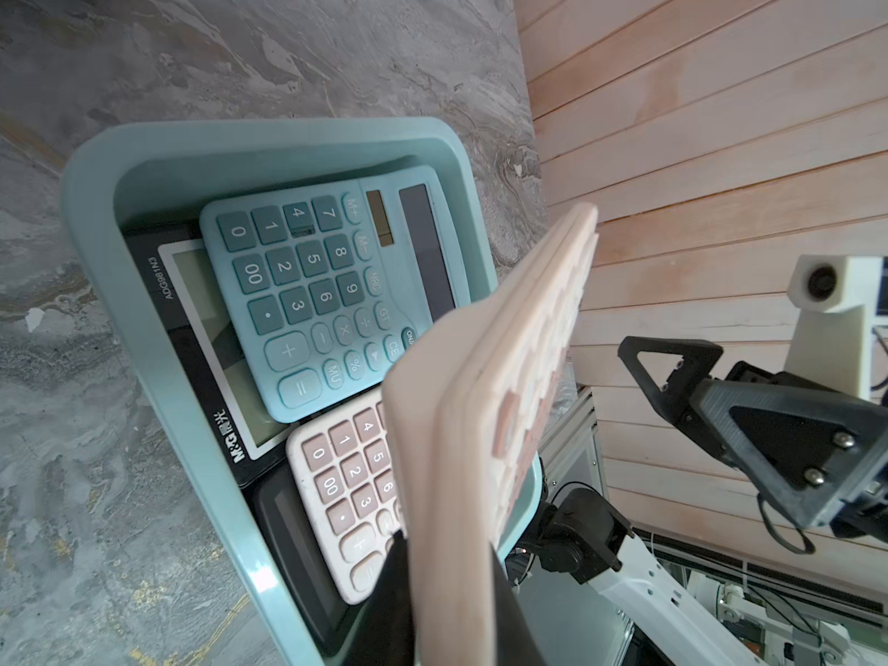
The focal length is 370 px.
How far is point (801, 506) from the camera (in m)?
0.182
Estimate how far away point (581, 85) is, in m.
0.572
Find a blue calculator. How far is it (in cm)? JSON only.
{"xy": [336, 260], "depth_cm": 21.2}
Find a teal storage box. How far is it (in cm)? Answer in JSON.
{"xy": [147, 172], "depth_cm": 13.8}
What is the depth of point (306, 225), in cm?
20.5
